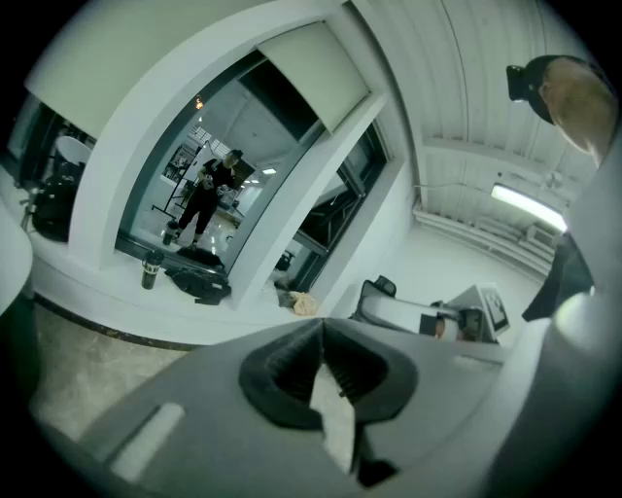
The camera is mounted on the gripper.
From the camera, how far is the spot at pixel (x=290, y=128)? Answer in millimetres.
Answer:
It's about 1044 millimetres away.
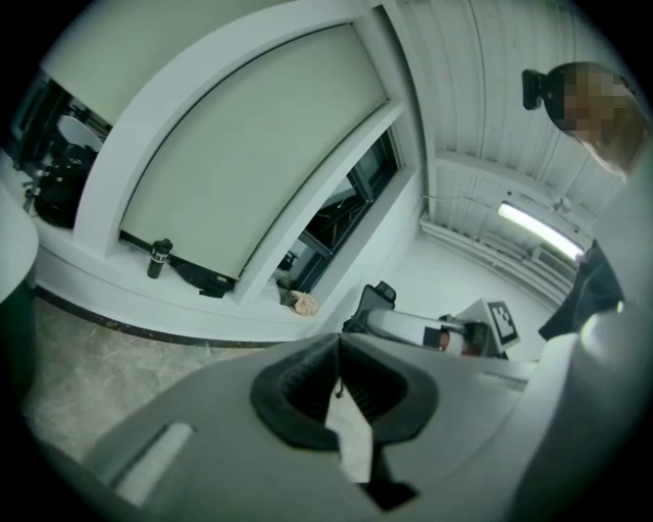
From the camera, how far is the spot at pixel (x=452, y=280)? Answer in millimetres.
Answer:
It's about 2118 millimetres away.
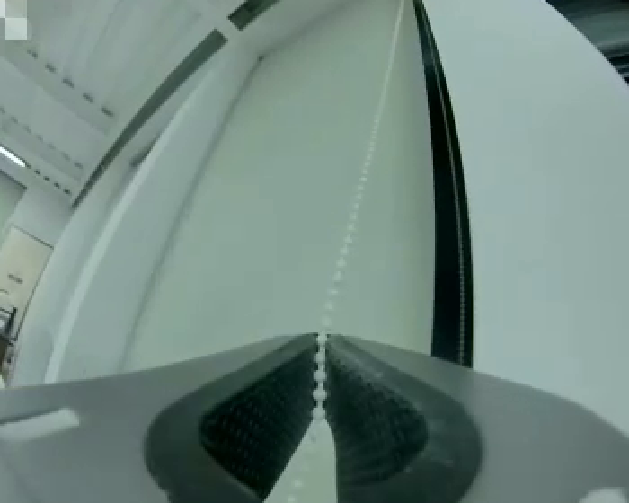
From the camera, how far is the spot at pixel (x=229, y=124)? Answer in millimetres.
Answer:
It's about 780 millimetres away.
